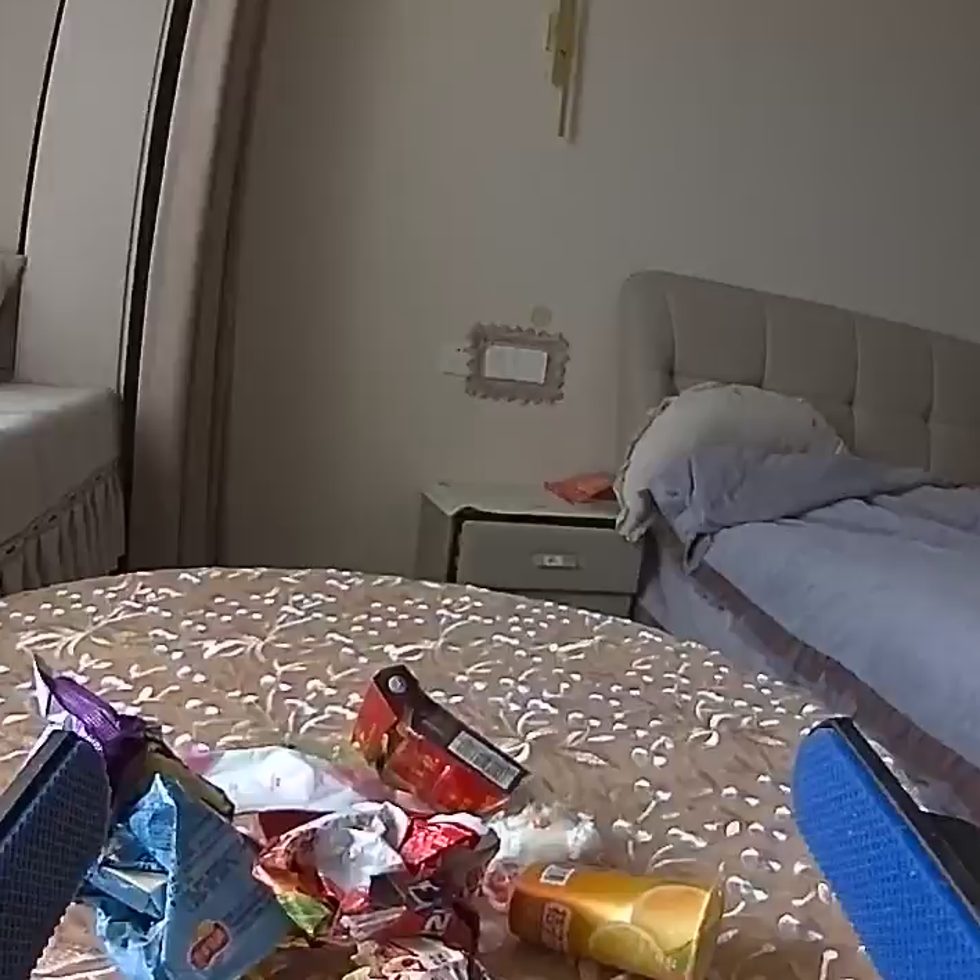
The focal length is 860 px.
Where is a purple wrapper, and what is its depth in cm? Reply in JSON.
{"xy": [87, 712], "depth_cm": 31.7}
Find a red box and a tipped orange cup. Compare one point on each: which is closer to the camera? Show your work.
Red box: pixel (433, 746), depth ≈ 40.5 cm
Tipped orange cup: pixel (620, 919), depth ≈ 31.2 cm
Depths: 31.2 < 40.5
Closer: tipped orange cup
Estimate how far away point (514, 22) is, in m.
2.016
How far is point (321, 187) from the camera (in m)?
2.011
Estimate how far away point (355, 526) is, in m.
2.191
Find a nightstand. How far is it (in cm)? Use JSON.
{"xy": [537, 539], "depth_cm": 188.3}
